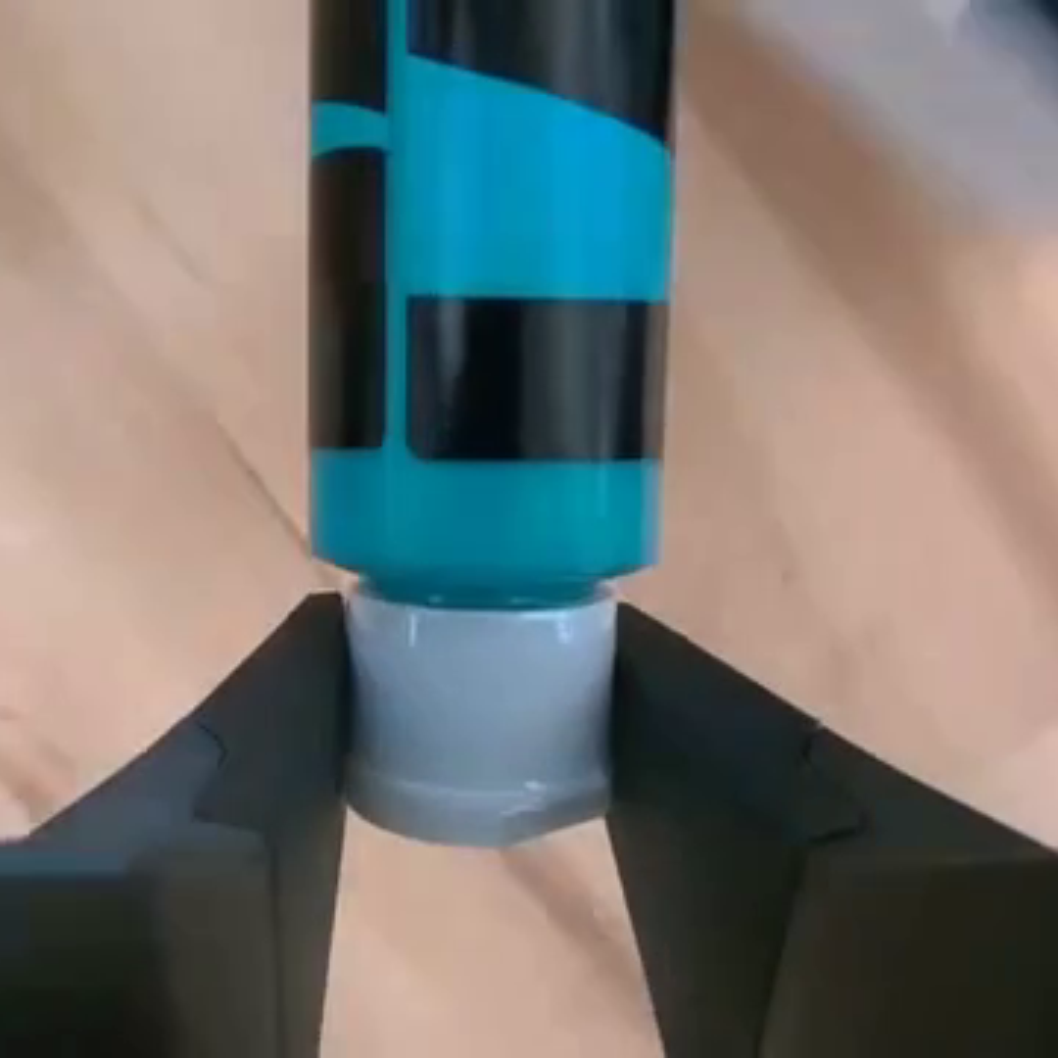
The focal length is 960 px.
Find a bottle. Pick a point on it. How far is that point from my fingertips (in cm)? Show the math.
Where the fingertips would meet: pixel (491, 695), depth ≈ 10.9 cm
Bottle: pixel (495, 101), depth ≈ 7.5 cm
Ahead = object depth − fingertip depth = 7.5 − 10.9 = -3.4 cm
Right of the fingertips ≈ -0.3 cm
Down from the fingertips ≈ -5.3 cm
Total distance = √(ahead² + right² + down²) = √((-3.4)² + (-0.3)² + (-5.3)²) = 6.3 cm
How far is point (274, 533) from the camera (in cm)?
20.4
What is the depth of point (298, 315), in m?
0.193
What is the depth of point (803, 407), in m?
0.197
